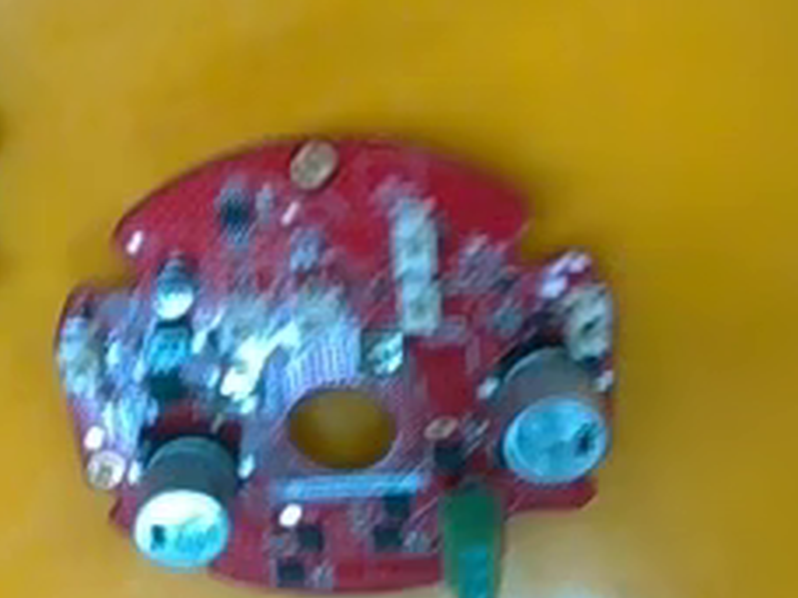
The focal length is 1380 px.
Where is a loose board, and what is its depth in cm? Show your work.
Pixel: (344, 365)
Edge pixels: (57, 329), (609, 400)
Size in pixels = √((609 - 57)² + (400 - 329)²) = 557 px
Actual size ≈ 9.0 cm
Distance = focal length · actual size / size in pixels = 1380 · 9.0 / 557 = 22.3 cm
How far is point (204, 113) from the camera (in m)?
0.223
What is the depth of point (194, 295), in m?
0.220
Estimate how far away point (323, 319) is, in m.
0.221
